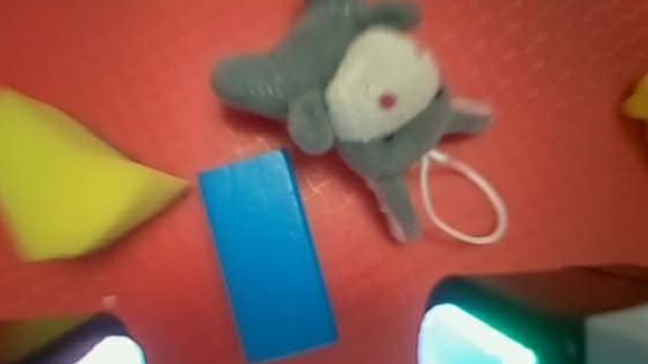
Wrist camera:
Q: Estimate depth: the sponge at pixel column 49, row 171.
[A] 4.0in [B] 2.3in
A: A
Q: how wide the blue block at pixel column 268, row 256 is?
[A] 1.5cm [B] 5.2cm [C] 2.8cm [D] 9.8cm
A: C
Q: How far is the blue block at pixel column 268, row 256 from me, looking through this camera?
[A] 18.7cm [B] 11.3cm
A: B
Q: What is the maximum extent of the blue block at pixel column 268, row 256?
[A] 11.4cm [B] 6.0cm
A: B
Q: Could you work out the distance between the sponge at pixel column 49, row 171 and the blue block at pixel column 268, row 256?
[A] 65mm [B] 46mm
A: A
